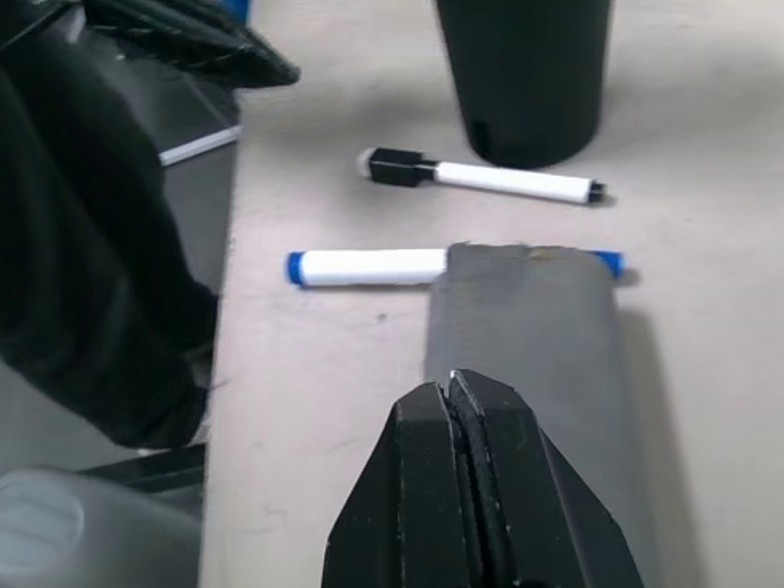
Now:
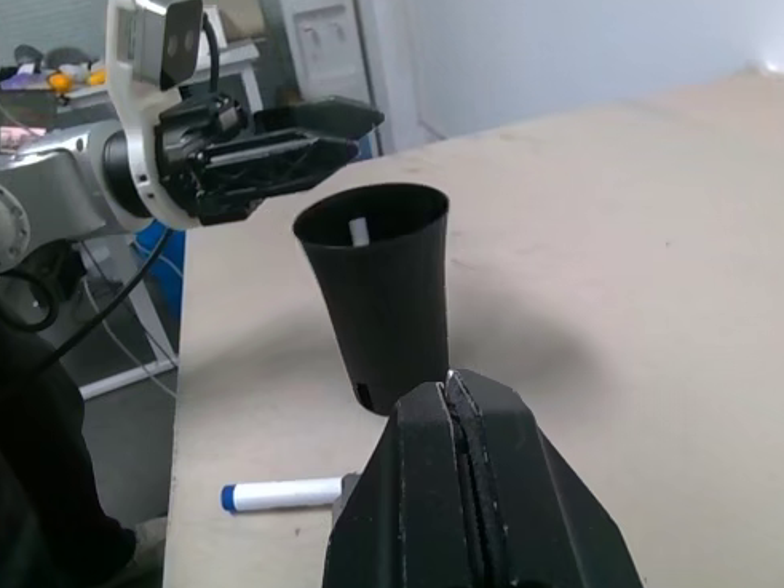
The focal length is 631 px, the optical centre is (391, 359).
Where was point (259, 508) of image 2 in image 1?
[335, 285]
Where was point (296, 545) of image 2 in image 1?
[378, 335]
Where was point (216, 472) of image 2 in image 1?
[283, 234]
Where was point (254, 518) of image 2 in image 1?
[328, 296]
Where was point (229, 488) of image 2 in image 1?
[297, 256]
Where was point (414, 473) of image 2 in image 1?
on the gripper
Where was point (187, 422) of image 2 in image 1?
[251, 171]
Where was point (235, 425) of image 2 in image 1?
[309, 177]
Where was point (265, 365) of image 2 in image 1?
[351, 100]
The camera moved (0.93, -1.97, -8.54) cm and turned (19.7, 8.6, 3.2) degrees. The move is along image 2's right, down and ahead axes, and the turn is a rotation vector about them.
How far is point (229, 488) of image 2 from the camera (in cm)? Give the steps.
Same point in image 1: (297, 256)
Lens distortion: small
Without the rotation = (297, 256) rotated by (-19.7, -8.6, -3.2) degrees = (196, 484)
Parallax in x = 196 - 229 = -33 px
Pixels from centre = 196 - 391 = -195 px
Depth = (focal length * move right - pixels from centre * move ahead) / parallax = (631 * 0.93 - (-195) * (-8.54)) / (-33) = (586.83 - 1665.3) / (-33) = -1078.47 / (-33) = 32.7 cm
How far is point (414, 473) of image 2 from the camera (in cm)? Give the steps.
Same point in image 1: it moves with the camera, so can't triangulate
Depth ≈ 6.9 cm
